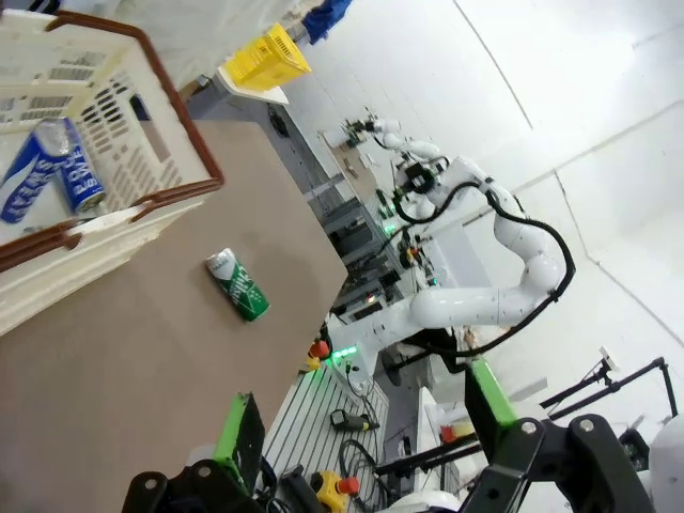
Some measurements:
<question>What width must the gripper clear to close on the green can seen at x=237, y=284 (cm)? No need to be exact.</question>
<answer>I'd put it at 5 centimetres.</answer>
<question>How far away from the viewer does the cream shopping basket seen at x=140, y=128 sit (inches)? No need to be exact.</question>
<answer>Maybe 17 inches.</answer>
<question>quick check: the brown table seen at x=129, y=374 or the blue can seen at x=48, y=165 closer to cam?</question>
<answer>Should be the blue can.</answer>
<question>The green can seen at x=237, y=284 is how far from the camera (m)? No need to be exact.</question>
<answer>Estimated at 0.65 metres.</answer>
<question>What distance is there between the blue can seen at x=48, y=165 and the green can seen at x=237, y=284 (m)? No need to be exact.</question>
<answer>Around 0.40 metres.</answer>
